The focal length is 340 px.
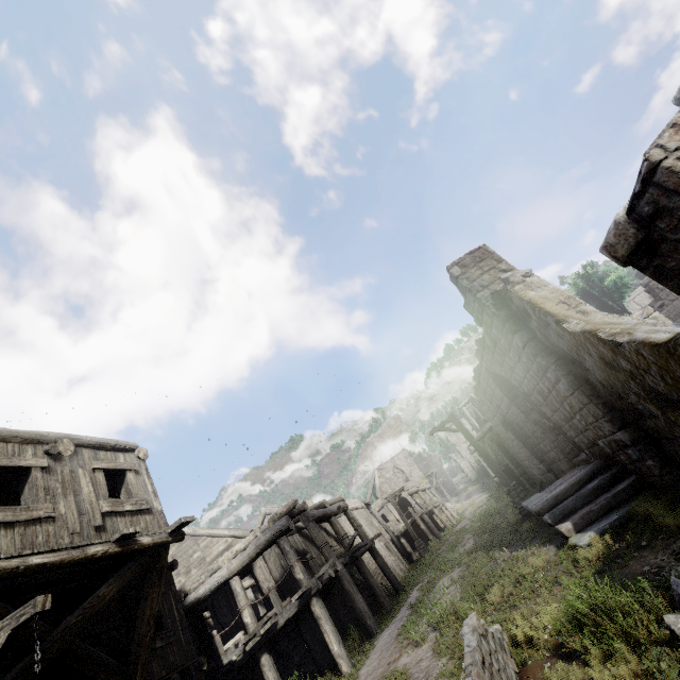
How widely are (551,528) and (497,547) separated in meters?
2.74

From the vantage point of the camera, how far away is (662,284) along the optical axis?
156 inches

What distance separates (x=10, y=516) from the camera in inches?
255

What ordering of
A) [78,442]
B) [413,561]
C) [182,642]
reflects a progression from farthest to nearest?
[413,561], [182,642], [78,442]

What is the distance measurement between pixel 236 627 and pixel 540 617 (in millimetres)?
13064

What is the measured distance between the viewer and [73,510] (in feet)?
24.8

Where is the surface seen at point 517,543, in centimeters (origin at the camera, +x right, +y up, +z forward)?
(575, -657, 1098)

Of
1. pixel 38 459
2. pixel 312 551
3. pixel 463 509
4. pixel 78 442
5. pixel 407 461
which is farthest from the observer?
pixel 407 461

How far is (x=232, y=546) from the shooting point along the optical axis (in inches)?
585

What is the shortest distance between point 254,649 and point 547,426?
499 inches

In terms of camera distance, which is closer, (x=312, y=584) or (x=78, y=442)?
(x=78, y=442)

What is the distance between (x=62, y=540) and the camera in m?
6.96

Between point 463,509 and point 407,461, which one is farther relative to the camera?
point 407,461

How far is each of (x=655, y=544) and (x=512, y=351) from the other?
474 centimetres

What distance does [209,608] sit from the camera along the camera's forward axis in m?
14.6

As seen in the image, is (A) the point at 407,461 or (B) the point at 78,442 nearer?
(B) the point at 78,442

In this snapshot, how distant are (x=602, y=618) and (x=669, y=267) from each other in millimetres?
4653

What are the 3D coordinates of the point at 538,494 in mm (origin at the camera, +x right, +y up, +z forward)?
(6784, -5293, 11641)

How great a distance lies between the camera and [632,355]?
224 inches

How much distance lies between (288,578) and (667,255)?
15916mm

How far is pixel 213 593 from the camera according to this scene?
12672 mm

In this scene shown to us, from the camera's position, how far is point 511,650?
579cm

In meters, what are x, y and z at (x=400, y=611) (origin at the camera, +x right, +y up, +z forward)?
(2.11, -9.56, 11.98)
